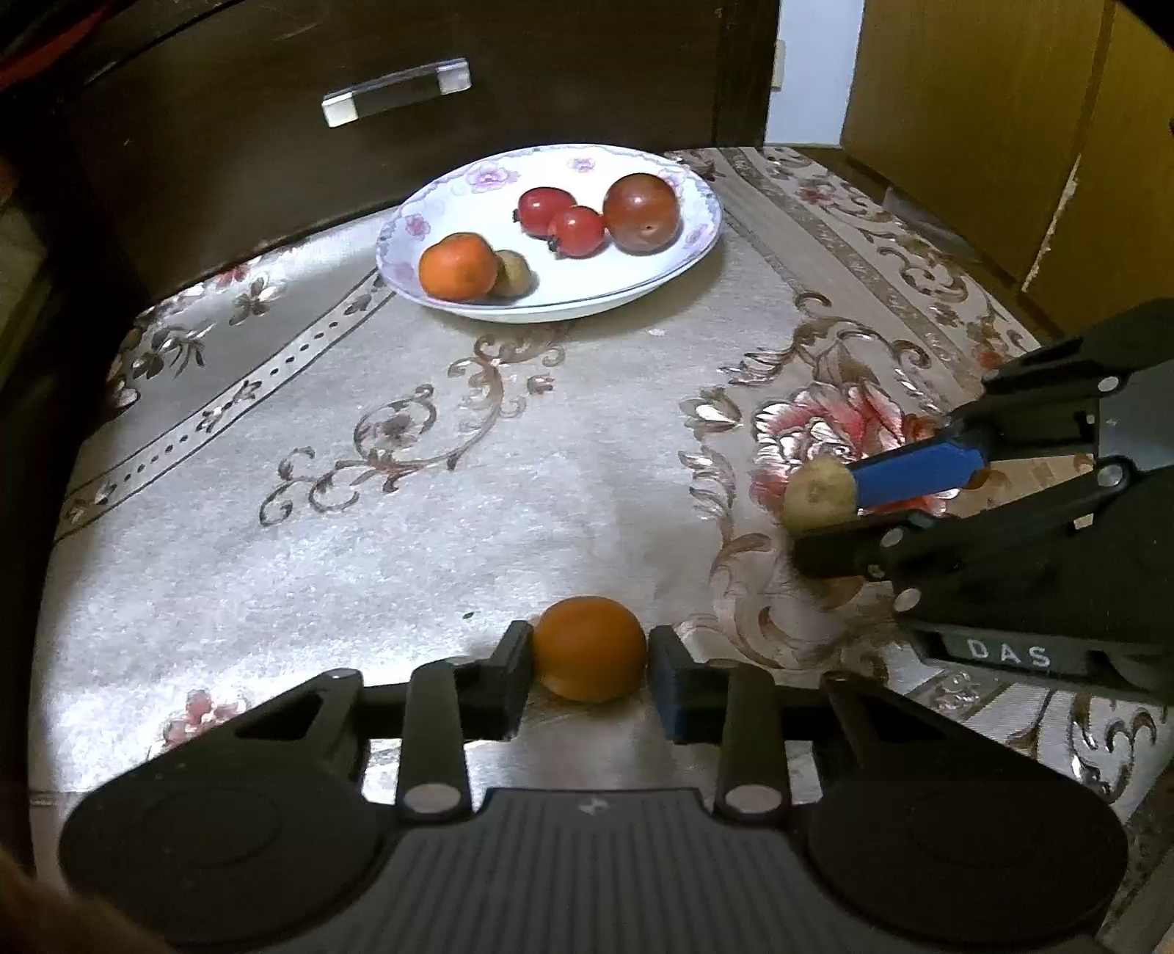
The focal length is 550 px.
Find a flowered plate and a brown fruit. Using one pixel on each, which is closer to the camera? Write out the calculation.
Flowered plate: pixel (478, 194), depth: about 29.6 cm
Brown fruit: pixel (588, 641), depth: about 13.6 cm
Comparison: 13.6 < 29.6
Closer: brown fruit
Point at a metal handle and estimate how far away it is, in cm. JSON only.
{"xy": [417, 84], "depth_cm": 23.9}
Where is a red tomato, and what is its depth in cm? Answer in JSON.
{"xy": [577, 230], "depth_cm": 25.3}
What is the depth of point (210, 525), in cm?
19.7
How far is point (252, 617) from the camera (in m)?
0.175
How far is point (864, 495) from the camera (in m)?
0.174
